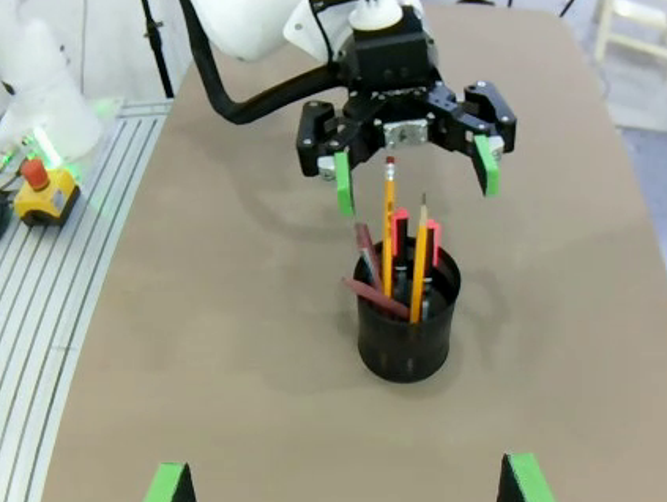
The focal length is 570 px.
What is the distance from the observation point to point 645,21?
2.37 meters

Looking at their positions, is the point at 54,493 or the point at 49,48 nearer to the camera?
the point at 54,493

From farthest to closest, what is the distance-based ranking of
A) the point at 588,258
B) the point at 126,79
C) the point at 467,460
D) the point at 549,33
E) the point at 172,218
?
1. the point at 126,79
2. the point at 549,33
3. the point at 172,218
4. the point at 588,258
5. the point at 467,460

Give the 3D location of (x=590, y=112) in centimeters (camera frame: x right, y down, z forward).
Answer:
(34.4, -19.3, 70.8)

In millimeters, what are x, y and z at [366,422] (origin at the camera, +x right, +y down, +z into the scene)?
(28, 142, 463)

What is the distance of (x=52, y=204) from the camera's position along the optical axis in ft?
2.62

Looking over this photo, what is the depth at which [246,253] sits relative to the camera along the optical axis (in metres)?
0.59

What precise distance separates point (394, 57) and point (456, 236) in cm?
24.0

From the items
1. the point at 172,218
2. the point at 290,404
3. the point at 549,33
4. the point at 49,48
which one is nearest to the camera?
the point at 290,404

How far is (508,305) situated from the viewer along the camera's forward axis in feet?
1.73

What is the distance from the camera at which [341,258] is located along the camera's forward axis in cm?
57.6

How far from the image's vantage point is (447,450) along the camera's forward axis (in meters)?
0.44

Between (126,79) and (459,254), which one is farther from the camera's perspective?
(126,79)

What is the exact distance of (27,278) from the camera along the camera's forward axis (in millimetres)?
772

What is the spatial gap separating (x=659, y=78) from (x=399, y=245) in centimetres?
260.9

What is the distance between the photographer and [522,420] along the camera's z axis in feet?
1.48

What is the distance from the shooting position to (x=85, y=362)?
0.52 meters

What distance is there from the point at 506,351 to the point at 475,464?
11.3 centimetres

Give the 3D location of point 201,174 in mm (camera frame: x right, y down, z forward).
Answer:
(-159, -94, 674)

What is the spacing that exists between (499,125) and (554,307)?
0.719ft

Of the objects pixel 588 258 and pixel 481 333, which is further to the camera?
pixel 588 258

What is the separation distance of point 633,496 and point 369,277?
0.944ft

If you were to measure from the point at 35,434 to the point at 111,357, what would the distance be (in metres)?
0.21
